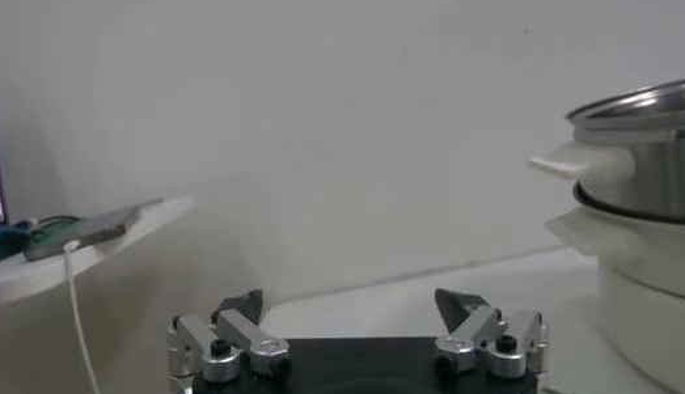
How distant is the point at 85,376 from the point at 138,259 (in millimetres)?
265

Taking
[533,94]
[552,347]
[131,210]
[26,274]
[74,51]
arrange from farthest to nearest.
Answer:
[74,51] → [533,94] → [131,210] → [552,347] → [26,274]

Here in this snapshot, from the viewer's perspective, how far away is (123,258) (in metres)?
0.72

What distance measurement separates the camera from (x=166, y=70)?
2.173 feet

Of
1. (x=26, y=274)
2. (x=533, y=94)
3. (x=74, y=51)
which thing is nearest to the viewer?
(x=26, y=274)

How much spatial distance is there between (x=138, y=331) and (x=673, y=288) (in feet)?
2.48

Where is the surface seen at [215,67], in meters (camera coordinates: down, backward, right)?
(-0.199, -0.655, -0.195)

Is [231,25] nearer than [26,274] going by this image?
No

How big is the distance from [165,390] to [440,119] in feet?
2.18

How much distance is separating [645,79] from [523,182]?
20.7 cm

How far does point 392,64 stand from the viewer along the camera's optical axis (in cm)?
63.2

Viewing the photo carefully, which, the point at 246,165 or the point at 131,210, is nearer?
the point at 131,210

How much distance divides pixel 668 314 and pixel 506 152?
1.169 ft

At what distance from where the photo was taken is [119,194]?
0.70 metres

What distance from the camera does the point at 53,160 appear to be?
2.314ft

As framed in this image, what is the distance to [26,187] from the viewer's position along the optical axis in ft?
2.36

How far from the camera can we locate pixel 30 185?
71.8 cm

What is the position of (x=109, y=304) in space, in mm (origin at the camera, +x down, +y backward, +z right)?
(189, -741, -412)

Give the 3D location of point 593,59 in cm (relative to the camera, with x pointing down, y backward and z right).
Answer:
(-18.9, -60.7, 34.5)

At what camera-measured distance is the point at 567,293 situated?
1.707 ft

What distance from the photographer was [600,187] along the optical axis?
349mm

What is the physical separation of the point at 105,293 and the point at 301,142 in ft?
1.45

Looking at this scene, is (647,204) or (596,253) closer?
(647,204)
